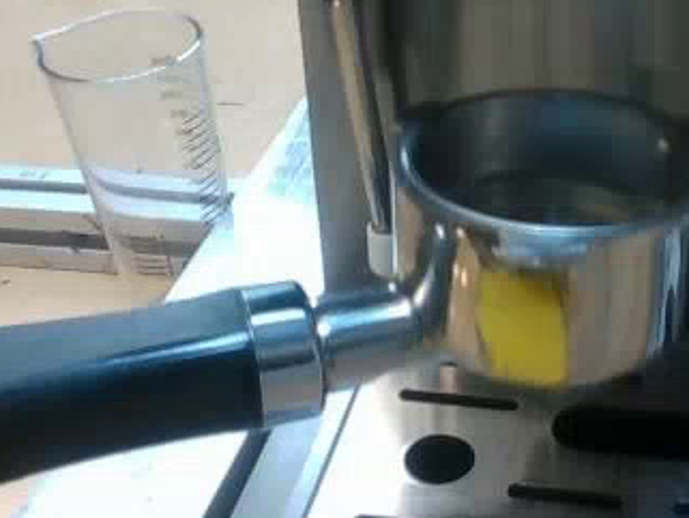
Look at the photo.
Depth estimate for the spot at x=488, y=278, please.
Looks like 235 mm.

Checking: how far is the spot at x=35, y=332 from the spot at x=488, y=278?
roughly 79 mm

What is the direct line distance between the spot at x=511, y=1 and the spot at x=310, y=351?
Around 128 mm, point to point.

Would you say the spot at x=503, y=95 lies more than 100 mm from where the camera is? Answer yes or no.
yes

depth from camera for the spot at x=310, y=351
238 mm, roughly.

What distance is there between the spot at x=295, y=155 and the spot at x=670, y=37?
My estimate is 201 mm.

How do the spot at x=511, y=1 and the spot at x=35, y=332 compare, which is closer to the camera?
That's the spot at x=35, y=332.

